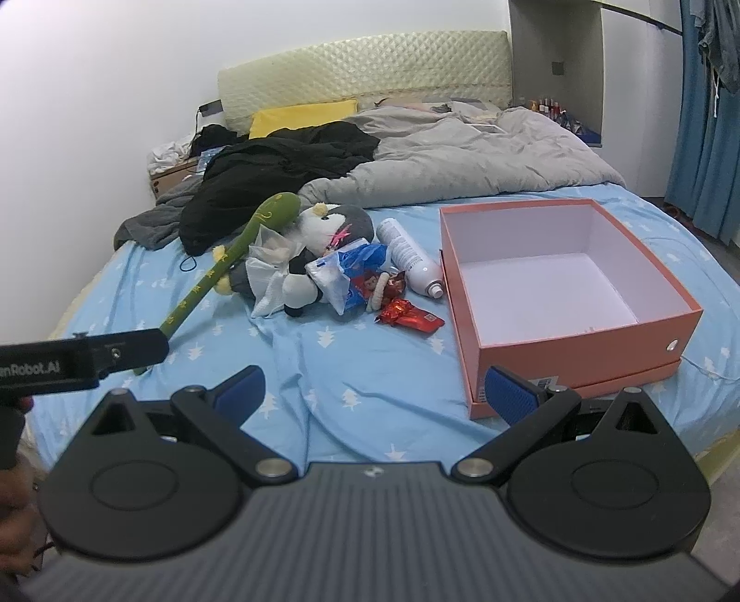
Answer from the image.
the white tube located at (x=410, y=258) aperture needed (cm)	5
measured depth of the green soft stick located at (x=281, y=210) (cm)	60
direct distance the white tube located at (x=410, y=258)–the green soft stick located at (x=281, y=210) (cm)	25
